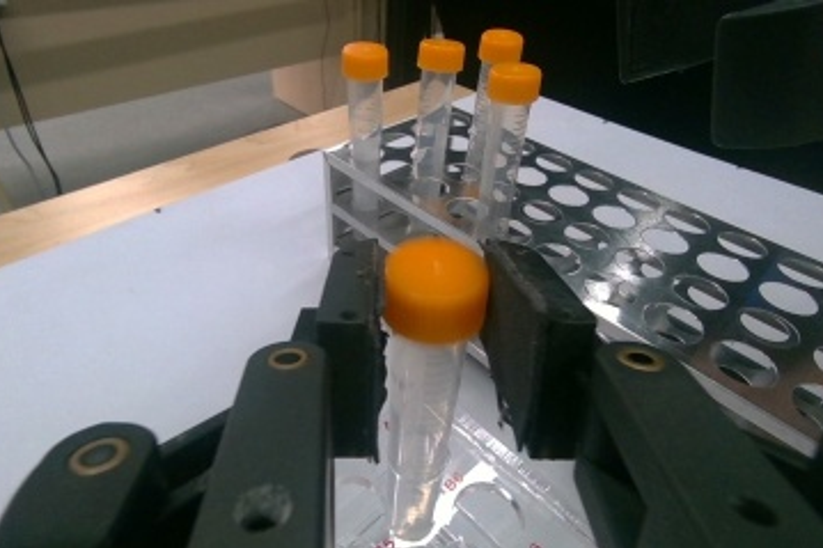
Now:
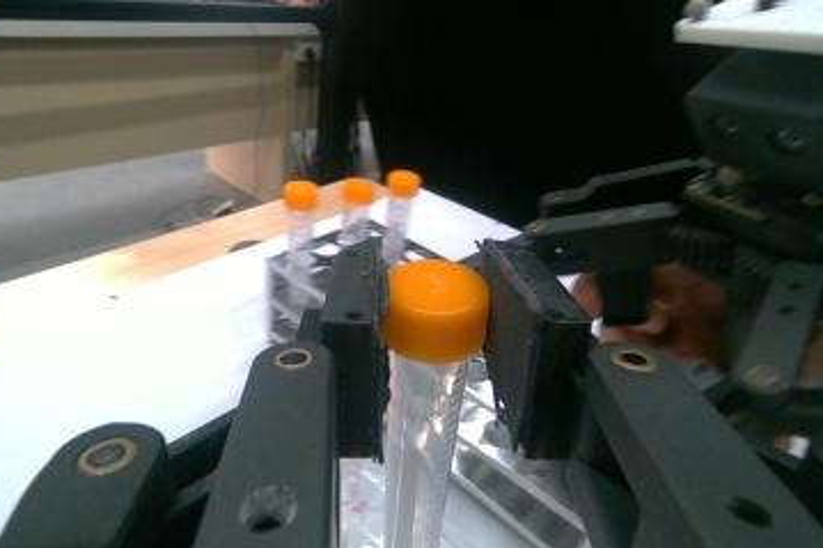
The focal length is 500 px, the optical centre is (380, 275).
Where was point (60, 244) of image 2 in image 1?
hidden
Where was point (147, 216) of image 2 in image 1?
hidden
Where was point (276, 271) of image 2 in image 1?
[337, 170]
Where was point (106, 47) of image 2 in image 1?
out of view
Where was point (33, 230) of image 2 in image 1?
[111, 163]
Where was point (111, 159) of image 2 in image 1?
[176, 85]
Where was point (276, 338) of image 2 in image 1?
[339, 254]
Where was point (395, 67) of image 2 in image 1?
out of view
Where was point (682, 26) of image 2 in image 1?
out of view
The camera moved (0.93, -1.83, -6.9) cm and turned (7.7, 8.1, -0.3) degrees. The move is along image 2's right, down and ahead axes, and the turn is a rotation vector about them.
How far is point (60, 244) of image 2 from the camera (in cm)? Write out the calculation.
In image 1: hidden, so can't triangulate
Estimated depth: about 172.6 cm
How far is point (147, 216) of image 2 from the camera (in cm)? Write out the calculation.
In image 1: hidden, so can't triangulate
Estimated depth: about 195.5 cm
